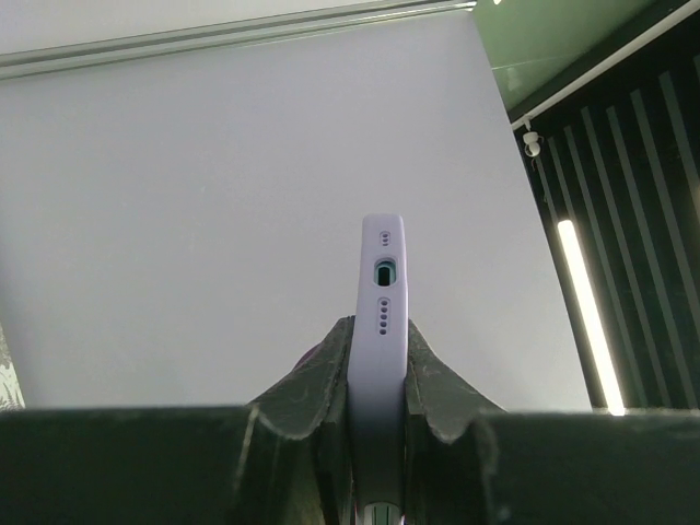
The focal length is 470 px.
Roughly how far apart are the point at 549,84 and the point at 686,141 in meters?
0.689

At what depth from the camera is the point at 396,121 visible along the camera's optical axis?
0.889m

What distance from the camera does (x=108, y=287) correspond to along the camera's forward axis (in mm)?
792

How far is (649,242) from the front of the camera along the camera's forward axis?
2.014 meters

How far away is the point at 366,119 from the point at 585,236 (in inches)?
80.23

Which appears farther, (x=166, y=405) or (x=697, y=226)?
(x=697, y=226)

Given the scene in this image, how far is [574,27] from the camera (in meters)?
1.715

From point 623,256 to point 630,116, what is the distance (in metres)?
0.662

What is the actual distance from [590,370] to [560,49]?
1.837 m

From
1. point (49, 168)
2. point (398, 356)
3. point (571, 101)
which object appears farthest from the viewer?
point (571, 101)

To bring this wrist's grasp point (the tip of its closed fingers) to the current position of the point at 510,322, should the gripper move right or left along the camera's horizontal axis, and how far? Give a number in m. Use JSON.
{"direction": "right", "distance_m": 0.304}

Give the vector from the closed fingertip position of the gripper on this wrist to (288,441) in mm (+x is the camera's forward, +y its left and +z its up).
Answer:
(-105, 15, 4)

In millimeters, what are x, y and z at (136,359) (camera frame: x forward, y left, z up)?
(790, 347, -158)

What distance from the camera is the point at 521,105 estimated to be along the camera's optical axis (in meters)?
2.395

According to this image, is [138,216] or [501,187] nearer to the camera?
[138,216]

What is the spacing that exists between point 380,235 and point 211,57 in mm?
839

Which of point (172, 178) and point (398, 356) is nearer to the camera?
point (398, 356)

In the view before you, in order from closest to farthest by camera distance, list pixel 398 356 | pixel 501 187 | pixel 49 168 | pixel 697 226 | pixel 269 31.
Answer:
pixel 398 356 → pixel 49 168 → pixel 269 31 → pixel 501 187 → pixel 697 226

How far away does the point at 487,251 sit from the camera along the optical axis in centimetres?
89.7

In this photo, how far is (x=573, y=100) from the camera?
219.4 centimetres

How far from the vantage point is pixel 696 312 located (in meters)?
1.860

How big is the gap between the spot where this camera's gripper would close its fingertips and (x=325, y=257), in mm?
706

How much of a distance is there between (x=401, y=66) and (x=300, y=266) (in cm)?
43.1

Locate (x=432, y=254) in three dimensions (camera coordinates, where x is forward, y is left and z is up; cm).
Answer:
(88.1, -15.8, 1.5)

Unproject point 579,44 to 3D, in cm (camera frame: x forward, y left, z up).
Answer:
(184.5, -93.5, 88.9)

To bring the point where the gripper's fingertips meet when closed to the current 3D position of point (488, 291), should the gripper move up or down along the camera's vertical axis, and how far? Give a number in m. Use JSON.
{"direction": "down", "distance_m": 0.036}

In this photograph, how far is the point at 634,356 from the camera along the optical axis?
2.337m
